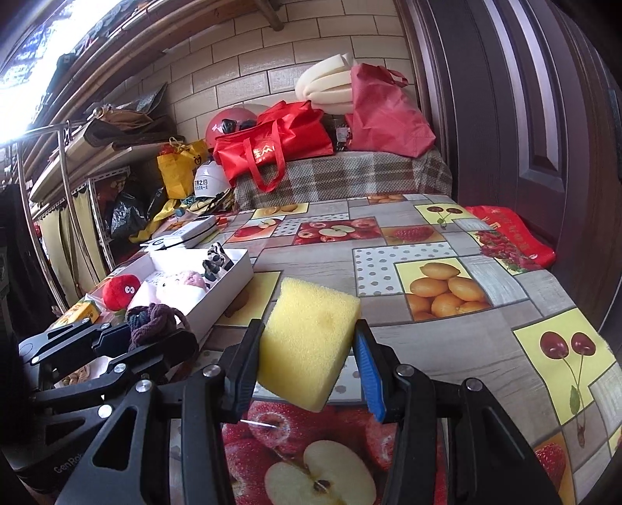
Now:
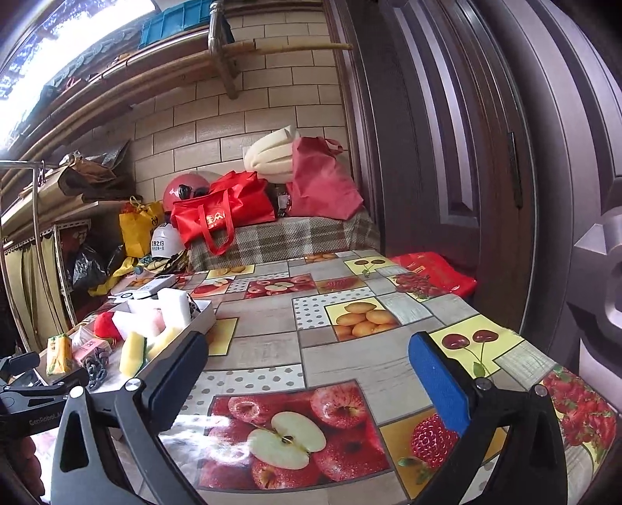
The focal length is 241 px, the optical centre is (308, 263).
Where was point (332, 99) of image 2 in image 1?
[392, 30]
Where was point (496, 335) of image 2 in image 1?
[593, 346]
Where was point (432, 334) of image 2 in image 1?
[529, 328]
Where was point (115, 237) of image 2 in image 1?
[155, 181]
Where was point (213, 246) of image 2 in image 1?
[262, 182]
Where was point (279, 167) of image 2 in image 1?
[336, 96]
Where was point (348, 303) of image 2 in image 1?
[424, 263]
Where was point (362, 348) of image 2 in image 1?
[445, 337]
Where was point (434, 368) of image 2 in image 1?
on the gripper
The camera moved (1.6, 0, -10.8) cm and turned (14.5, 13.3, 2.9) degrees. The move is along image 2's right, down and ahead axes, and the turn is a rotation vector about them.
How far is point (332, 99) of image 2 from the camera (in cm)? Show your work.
Same point in image 1: (392, 30)
Lens distortion: too large to triangulate
Depth by eye ~ 108.5 cm
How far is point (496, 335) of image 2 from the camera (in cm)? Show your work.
Same point in image 1: (593, 346)
Lens distortion: too large to triangulate
Depth by eye ~ 24.2 cm
